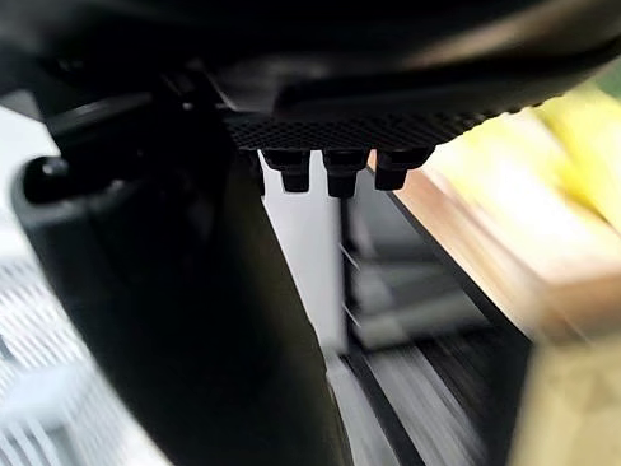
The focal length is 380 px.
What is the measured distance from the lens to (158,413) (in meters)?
0.061

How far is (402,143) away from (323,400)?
5.6 centimetres

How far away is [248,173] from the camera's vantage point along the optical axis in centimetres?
6.3

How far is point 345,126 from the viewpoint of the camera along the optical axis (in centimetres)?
7.1

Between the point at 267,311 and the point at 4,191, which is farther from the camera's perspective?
the point at 4,191

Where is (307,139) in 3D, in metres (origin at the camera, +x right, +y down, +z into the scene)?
(-0.001, -0.018, 0.076)

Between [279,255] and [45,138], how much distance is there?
2.862 ft

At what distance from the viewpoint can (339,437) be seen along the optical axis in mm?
83

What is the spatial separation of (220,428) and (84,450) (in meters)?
0.407

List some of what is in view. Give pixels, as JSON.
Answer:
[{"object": "cabbages", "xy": [577, 178]}]

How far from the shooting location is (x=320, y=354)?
81 millimetres

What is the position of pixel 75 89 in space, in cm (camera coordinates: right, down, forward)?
(-3.1, -1.9, 5.4)

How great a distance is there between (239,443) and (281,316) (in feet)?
0.079

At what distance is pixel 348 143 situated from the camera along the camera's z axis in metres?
0.080

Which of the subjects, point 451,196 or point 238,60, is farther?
point 451,196

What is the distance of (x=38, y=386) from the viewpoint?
23.84 inches

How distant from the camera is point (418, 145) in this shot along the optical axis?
0.085m
